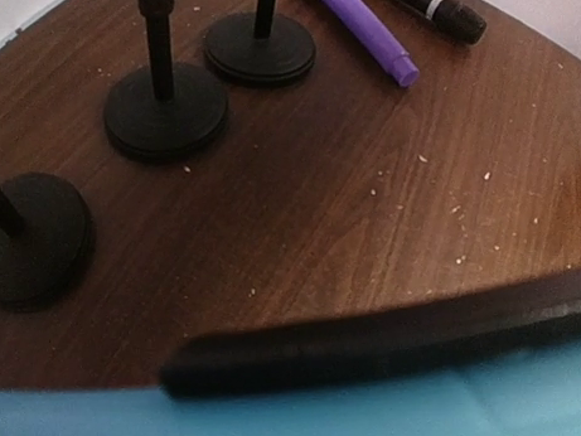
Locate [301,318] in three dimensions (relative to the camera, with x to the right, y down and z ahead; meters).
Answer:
(0.008, 0.068, 0.285)

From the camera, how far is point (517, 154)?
39.8 centimetres

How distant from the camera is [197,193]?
32.1cm

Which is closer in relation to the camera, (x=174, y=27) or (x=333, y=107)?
(x=333, y=107)

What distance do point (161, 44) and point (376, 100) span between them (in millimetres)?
212

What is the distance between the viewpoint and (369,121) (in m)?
0.38

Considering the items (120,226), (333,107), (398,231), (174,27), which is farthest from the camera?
(174,27)

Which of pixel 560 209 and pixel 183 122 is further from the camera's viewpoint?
pixel 560 209

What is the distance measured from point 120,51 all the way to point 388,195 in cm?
30.0

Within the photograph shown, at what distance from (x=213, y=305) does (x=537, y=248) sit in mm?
287

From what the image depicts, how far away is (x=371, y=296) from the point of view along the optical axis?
30.0 centimetres

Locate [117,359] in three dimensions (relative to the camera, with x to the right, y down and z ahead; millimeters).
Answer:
(-114, 92, 252)

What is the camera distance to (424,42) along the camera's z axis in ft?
1.53

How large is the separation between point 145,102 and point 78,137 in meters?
0.07

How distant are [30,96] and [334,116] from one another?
0.963 feet

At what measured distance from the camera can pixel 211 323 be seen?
274mm

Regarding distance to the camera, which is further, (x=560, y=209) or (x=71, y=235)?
(x=560, y=209)

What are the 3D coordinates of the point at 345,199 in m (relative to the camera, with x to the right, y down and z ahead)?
(0.044, -0.015, 0.337)

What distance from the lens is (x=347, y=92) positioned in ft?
1.30

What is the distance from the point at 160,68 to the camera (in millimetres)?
303

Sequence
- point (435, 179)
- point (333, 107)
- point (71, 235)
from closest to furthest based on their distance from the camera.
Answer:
point (71, 235) → point (435, 179) → point (333, 107)

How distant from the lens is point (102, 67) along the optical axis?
374mm

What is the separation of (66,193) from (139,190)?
0.06 m
